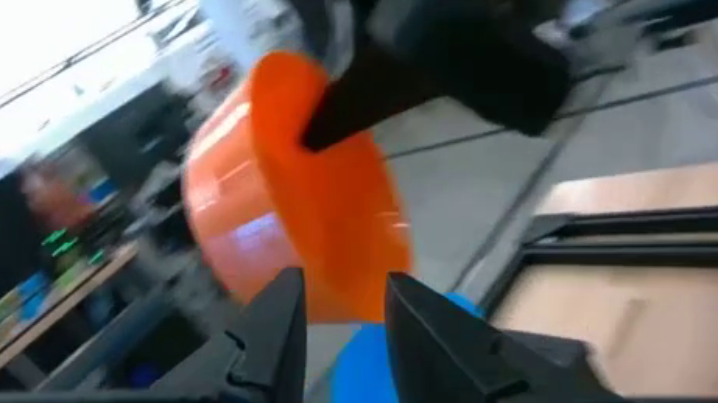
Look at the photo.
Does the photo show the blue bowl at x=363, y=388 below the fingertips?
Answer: yes
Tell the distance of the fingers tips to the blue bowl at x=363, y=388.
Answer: 288 mm
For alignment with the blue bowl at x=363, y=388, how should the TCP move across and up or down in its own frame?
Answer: right: 33 mm; down: 200 mm
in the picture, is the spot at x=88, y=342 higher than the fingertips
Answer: no
